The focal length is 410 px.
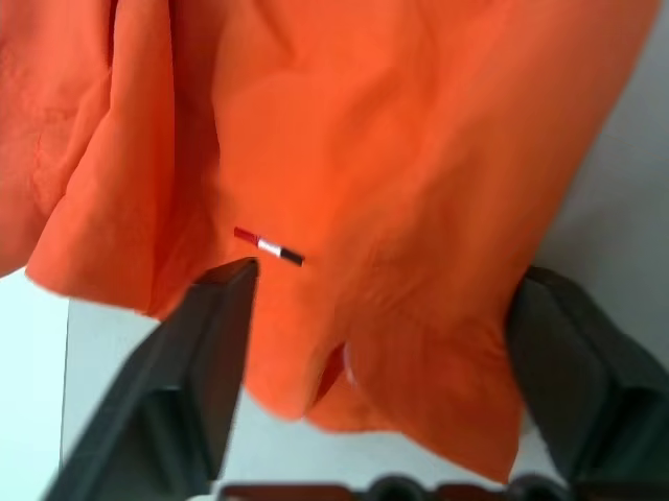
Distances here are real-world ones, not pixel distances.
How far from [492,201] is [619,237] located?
0.104 ft

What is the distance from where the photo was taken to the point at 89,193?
0.120m

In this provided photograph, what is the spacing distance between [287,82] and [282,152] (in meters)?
0.020

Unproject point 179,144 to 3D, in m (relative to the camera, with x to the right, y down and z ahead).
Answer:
(-0.054, -0.036, 0.144)

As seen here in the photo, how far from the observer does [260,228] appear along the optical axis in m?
0.132

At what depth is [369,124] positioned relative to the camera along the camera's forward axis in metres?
0.102

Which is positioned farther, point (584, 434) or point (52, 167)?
point (52, 167)

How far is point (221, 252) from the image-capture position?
0.474ft

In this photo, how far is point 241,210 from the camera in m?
0.135

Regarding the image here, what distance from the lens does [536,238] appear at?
84 mm

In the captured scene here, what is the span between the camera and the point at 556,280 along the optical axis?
0.079 m

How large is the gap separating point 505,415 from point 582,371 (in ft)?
0.093

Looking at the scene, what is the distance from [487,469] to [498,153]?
71 millimetres

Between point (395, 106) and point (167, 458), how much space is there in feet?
0.284

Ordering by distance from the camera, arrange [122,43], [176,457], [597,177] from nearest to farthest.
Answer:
[176,457] < [597,177] < [122,43]

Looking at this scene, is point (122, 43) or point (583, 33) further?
point (122, 43)

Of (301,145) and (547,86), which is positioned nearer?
(547,86)

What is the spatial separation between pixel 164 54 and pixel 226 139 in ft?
0.098

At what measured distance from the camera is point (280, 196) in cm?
12.6

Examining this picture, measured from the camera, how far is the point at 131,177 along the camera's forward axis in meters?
0.124

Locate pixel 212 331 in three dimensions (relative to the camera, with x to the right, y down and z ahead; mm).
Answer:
(-21, 15, 71)

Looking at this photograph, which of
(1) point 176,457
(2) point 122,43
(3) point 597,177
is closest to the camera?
(1) point 176,457

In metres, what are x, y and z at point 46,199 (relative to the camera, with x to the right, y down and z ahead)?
(-0.098, -0.016, 0.139)
